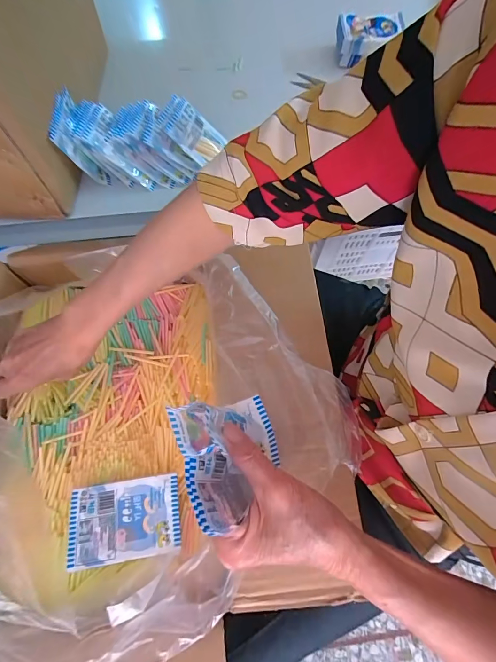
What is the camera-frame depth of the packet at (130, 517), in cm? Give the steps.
Edges: (67, 531), (179, 513)
Actual span parallel to the image plane ≈ 11.2 cm
Apparent span = sqrt((179 - 67)^2 + (531 - 513)^2) = 113 px
Focal length ≈ 330 px
Depth = focal length * actual span / apparent span = 330 * 11.2 / 113 = 32.7 cm
